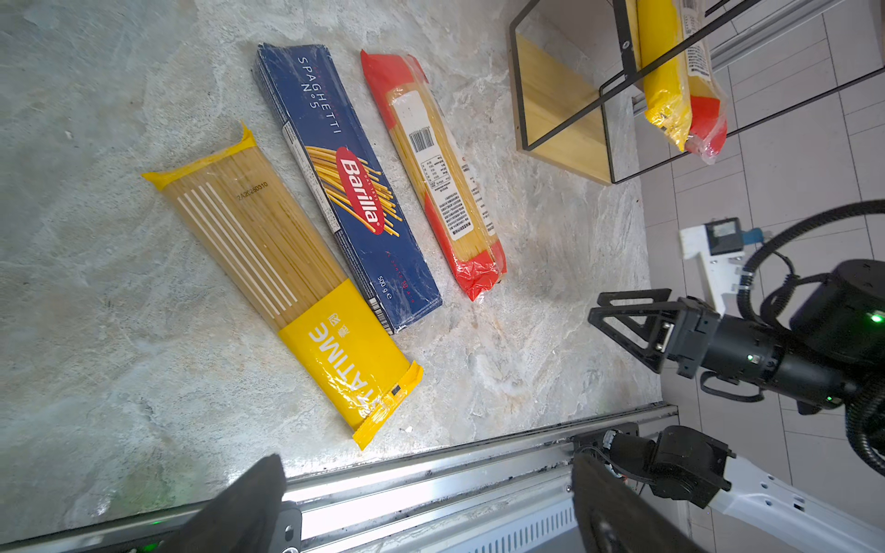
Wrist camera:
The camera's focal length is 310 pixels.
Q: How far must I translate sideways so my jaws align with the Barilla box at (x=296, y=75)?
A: Should be 12.2 centimetres to the left.
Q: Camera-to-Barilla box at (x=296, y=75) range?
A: 28.1 centimetres, roughly.
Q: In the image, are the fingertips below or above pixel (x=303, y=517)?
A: In the image, the fingertips are above pixel (x=303, y=517).
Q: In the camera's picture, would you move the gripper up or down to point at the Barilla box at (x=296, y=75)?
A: Shift up, then it points at the Barilla box at (x=296, y=75).
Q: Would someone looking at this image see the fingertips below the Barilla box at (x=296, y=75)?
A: Yes.
